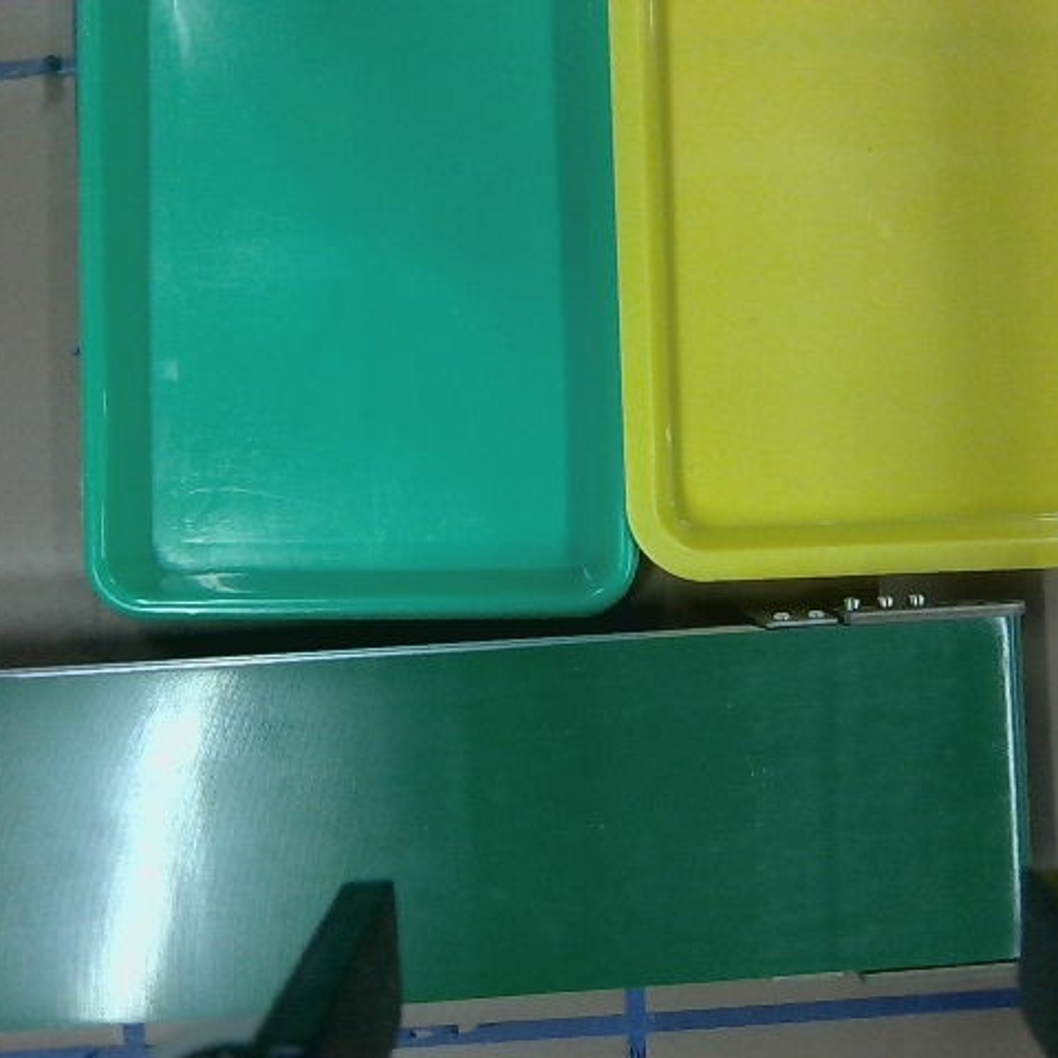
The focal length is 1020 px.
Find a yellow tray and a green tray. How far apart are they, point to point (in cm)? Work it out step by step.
Yellow tray: at (898, 210), depth ≈ 50.3 cm
Green tray: at (353, 402), depth ≈ 49.3 cm
Difference across the image ≈ 28.3 cm
Depth difference = 50.3 − 49.3 = 1.0 cm
Straight-line distance = √(difference across the image² + depth difference²) = √(28.3² + 1.0²) = 28.3 cm
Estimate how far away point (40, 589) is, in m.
0.492
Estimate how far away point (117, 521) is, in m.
0.473
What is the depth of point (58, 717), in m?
0.424
